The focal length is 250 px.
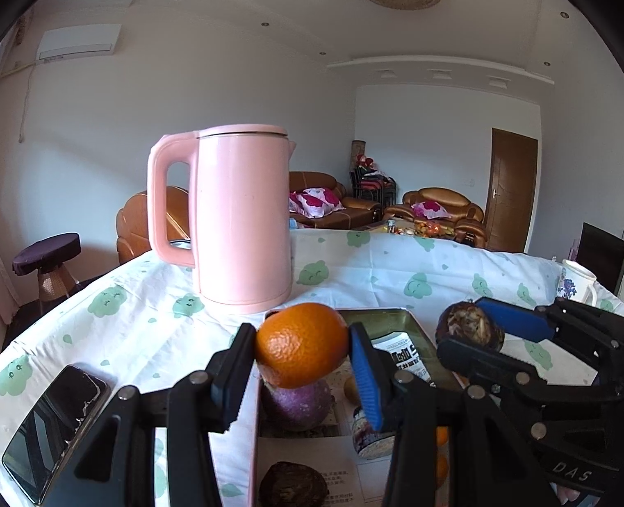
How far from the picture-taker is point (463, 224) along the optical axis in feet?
9.817

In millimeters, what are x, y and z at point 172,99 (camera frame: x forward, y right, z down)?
(1803, -1310, -1505)

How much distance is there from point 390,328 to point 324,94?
423.8 centimetres

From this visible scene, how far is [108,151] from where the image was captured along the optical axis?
4.844ft

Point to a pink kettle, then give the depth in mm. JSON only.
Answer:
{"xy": [243, 223], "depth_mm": 277}

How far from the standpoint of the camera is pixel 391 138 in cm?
408.7

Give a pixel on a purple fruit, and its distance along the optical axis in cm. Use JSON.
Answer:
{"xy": [297, 403], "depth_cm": 13.6}

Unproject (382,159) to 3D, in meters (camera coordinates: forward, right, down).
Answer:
(4.281, 1.311, -1.746)

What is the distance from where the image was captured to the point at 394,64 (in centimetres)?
294.5

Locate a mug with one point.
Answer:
[577, 280]

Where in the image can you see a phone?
(55, 428)

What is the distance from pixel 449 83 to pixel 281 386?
4.841 metres

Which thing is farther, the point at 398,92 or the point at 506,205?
the point at 398,92

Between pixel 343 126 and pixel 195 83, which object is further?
pixel 343 126

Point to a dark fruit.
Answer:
(292, 489)

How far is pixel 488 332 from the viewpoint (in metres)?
0.104

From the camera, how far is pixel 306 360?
9.5cm

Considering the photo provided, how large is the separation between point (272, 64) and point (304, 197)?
192.7 centimetres

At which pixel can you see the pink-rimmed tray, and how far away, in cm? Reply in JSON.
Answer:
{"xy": [415, 326], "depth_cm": 22.8}

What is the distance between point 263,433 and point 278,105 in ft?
11.382

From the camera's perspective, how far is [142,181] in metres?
1.817

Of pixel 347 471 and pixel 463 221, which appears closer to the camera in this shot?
pixel 347 471

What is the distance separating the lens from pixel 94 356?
6.91 inches
